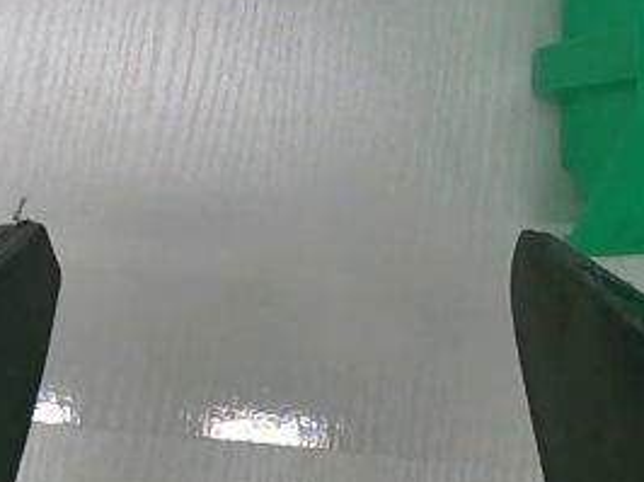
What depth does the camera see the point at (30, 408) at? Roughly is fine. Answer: 141 millimetres
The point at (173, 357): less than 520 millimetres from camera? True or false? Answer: true
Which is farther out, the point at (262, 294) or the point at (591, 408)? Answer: the point at (262, 294)
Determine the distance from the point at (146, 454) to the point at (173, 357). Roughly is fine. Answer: 30 millimetres
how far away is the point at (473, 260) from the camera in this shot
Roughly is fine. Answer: 302 millimetres
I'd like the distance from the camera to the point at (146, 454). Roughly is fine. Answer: 292 millimetres
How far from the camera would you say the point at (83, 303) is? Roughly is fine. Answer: 286 millimetres
